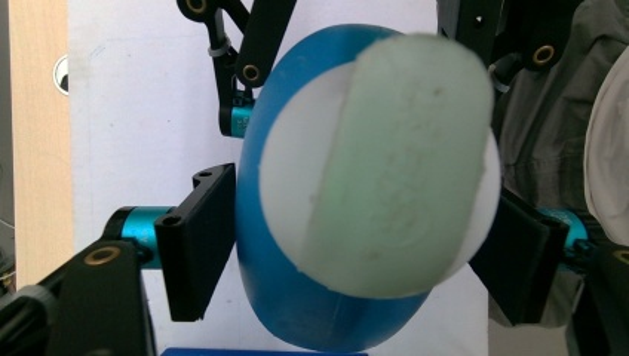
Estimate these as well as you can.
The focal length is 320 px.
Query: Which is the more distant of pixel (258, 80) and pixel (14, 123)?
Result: Pixel (14, 123).
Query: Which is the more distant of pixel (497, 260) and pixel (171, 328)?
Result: Pixel (171, 328).
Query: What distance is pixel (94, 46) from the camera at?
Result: 390 mm.
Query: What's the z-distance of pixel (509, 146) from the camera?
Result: 413 mm.
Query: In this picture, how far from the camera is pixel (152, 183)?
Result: 391 mm.
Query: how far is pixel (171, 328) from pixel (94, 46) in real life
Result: 358 mm.
